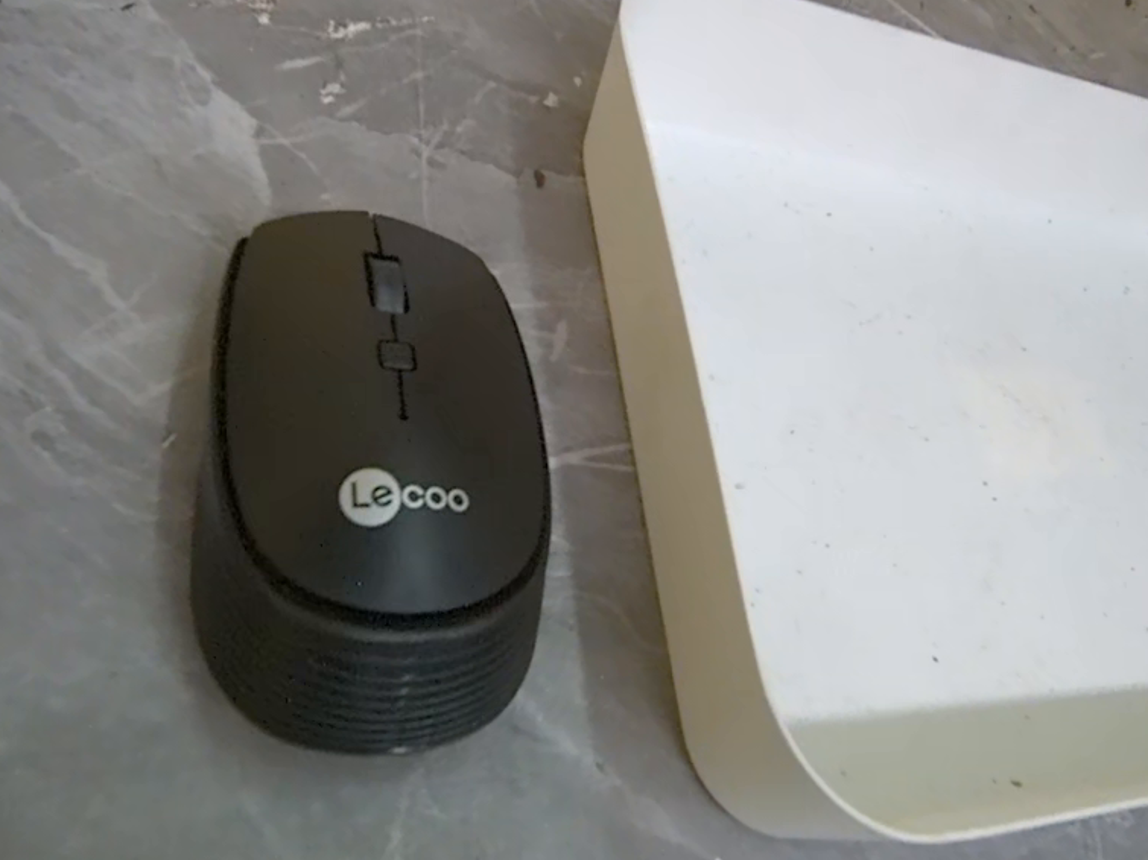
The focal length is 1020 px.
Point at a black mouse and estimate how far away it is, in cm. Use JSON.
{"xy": [371, 503], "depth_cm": 15.9}
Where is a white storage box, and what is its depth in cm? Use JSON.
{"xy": [1090, 535], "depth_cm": 27.4}
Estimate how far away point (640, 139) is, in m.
0.218
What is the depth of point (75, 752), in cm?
15.4
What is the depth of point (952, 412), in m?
0.274
